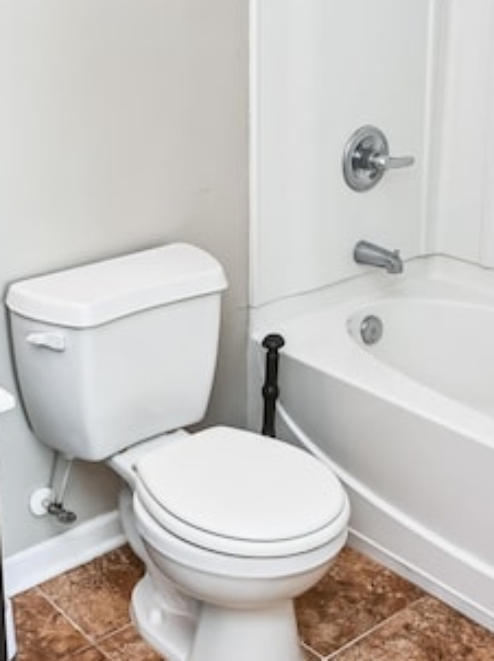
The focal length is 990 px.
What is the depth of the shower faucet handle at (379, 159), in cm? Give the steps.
Edge pixels: (351, 190), (412, 155)
Physical span ~ 18.6 cm
Apparent span = sqrt((412 - 351)**2 + (190 - 155)**2) = 70 px
Depth = focal length * physical span / apparent span = 990 * 18.6 / 70 = 263.1 cm
